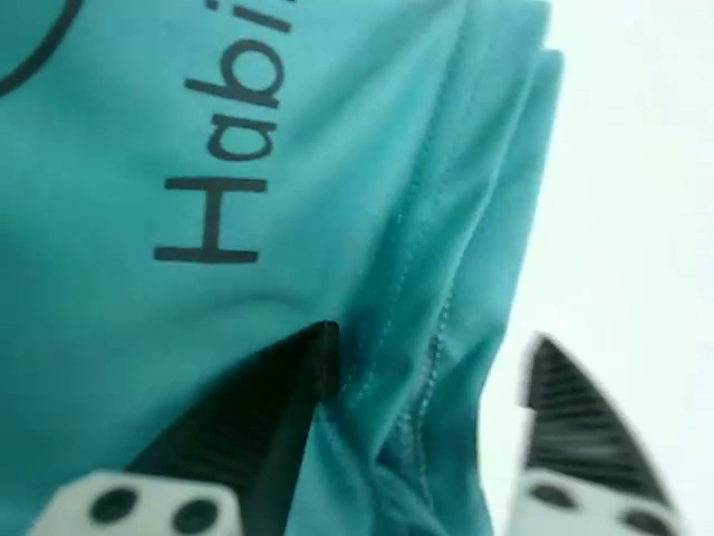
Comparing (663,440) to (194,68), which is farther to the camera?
(663,440)

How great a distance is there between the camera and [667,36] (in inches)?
5.41

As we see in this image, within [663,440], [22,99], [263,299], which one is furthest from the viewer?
[663,440]

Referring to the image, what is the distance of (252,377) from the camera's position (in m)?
0.107

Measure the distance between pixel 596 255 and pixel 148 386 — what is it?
0.122m

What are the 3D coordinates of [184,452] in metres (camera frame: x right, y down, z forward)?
(-0.031, 0.031, 0.086)

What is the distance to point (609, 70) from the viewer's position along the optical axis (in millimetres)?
136

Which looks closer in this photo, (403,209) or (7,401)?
(7,401)

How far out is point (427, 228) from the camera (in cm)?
12.6

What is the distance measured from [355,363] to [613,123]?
0.096 m

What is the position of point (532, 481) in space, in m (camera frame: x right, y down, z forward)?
(0.025, 0.033, 0.078)

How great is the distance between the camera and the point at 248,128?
11.1 cm

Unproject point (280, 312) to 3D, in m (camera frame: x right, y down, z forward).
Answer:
(-0.021, 0.010, 0.121)

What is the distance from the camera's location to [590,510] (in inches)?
2.88

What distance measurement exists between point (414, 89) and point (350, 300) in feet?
0.178

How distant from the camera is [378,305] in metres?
0.126

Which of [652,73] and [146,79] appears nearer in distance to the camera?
[146,79]

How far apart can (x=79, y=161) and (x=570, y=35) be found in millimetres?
121

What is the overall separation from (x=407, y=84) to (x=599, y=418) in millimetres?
85

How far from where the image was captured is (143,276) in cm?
10.7

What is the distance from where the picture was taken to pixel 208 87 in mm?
107

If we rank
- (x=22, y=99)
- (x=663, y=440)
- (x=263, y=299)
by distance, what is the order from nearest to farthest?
(x=22, y=99) → (x=263, y=299) → (x=663, y=440)

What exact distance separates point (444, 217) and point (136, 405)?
0.083 meters
